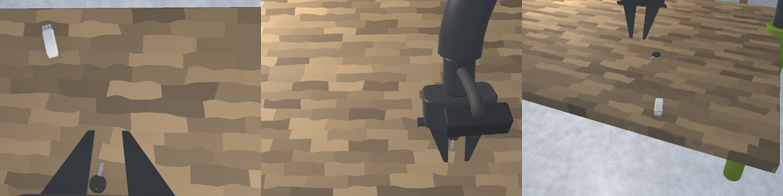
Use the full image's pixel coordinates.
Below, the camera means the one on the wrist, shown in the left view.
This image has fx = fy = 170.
Input: From the jaws, how far left or right is the plug seen at <50, 41> (meters)? Round it. Tell me briefly.
Output: 0.09 m to the left.
Input: Estimate how much forward motion is left before the fingertips come level with the plug seen at <50, 41>. Use meters. Round it. Tell me briefly.
Output: 0.13 m ahead.
Input: offset fingertips→the key seen at <98, 181>, gripper frame, all three axes
Use meters. Round it. Answer in a sentence.
Output: It needs 0.01 m to the left, 0.11 m down and 0.03 m forward.
Input: Given the wrist camera frame, should the end effector be moved up or down to point directly at the plug seen at <50, 41>? Answer in a sentence.
Output: The gripper should go up.
